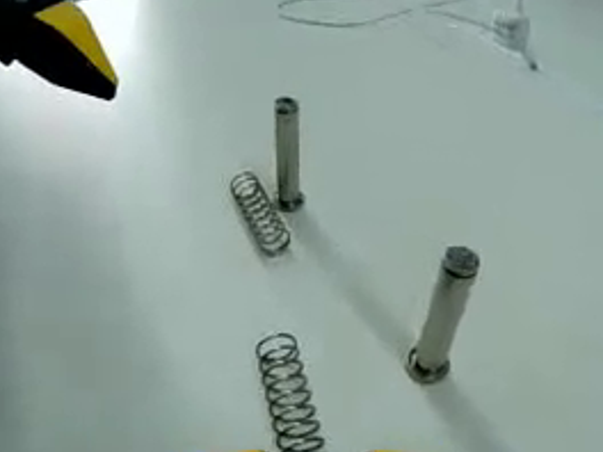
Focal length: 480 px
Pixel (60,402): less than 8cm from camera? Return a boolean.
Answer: false
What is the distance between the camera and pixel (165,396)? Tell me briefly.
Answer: About 16.4cm.
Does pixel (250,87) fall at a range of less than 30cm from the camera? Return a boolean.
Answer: false
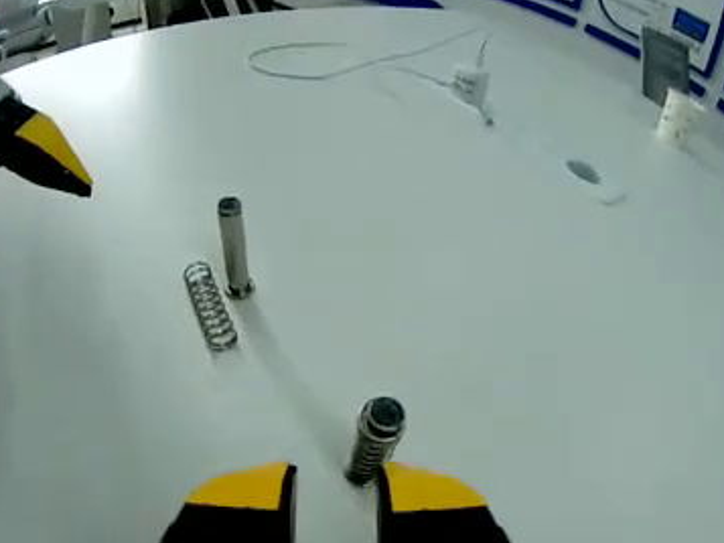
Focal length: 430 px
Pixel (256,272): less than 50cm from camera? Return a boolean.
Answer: true
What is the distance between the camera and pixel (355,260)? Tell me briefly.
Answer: About 25.4cm.
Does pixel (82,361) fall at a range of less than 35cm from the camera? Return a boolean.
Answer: true
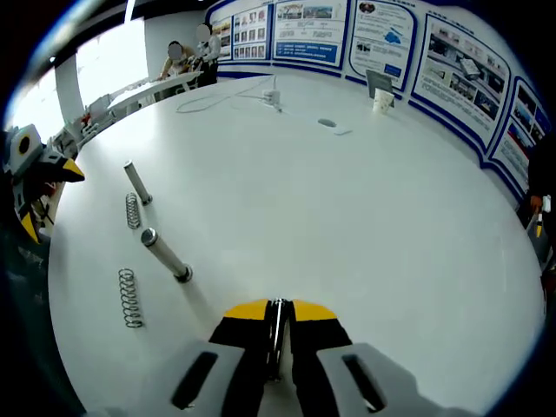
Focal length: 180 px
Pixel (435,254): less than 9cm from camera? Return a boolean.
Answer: false
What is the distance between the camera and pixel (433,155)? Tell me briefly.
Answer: About 33.3cm.
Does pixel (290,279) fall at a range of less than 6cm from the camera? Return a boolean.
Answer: false
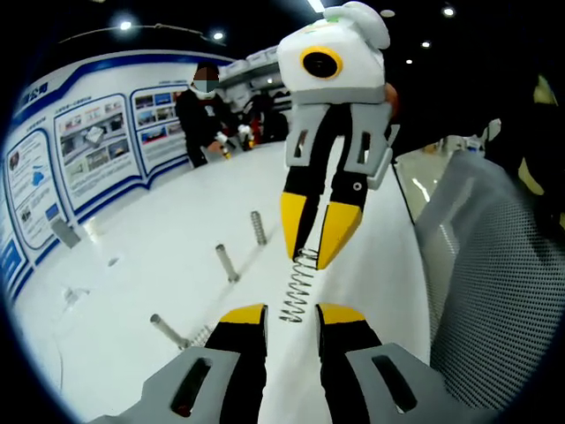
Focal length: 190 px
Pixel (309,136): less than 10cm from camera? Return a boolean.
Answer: false
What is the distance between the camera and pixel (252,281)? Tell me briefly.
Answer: About 23.8cm.
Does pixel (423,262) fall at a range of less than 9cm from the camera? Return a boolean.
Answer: false
